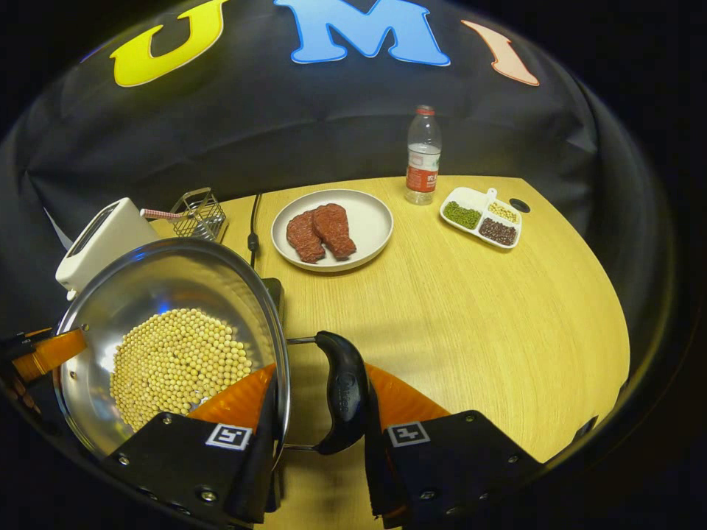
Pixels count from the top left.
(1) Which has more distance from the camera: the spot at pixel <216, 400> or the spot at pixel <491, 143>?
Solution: The spot at pixel <491, 143>.
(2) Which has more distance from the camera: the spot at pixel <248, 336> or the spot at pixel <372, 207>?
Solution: The spot at pixel <372, 207>.
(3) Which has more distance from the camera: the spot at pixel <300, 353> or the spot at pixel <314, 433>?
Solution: The spot at pixel <300, 353>.
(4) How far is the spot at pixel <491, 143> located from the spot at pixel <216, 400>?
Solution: ~72.4 cm.
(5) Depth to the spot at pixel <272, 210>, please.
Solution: ~47.5 cm.
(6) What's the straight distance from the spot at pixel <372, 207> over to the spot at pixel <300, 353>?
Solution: ~31.5 cm.
